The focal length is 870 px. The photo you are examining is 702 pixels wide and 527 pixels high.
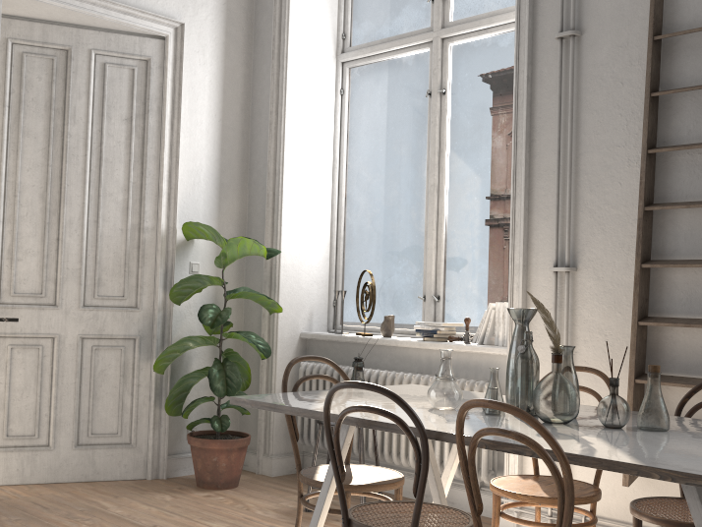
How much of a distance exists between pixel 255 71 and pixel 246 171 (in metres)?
0.70

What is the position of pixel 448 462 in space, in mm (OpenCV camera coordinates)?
(420, 856, 3768)

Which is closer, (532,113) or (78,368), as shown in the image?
(532,113)

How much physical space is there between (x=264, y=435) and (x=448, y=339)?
1.48 metres

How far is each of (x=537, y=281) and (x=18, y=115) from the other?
3216mm

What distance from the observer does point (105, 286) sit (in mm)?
5398

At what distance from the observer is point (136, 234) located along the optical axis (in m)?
5.48

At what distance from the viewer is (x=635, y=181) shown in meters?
4.08

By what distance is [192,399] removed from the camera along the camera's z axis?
5689 mm

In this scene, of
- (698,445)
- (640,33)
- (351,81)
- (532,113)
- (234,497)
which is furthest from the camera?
(351,81)

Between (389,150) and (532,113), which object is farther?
(389,150)

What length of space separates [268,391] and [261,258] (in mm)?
900

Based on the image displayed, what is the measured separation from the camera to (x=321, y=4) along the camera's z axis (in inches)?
238

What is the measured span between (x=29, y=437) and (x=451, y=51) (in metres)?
3.52

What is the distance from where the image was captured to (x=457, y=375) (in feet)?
16.6

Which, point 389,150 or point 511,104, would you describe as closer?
point 511,104

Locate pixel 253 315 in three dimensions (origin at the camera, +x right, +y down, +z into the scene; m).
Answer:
(-0.67, 0.35, 5.93)

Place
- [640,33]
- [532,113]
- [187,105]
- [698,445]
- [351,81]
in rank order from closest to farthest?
[698,445]
[640,33]
[532,113]
[187,105]
[351,81]

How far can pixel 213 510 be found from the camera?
4.73 metres

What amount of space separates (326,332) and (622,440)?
3.42 meters

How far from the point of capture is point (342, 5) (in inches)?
242

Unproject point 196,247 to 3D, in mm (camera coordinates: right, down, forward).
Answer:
(-1021, -107, 5717)

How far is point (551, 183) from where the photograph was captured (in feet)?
14.4
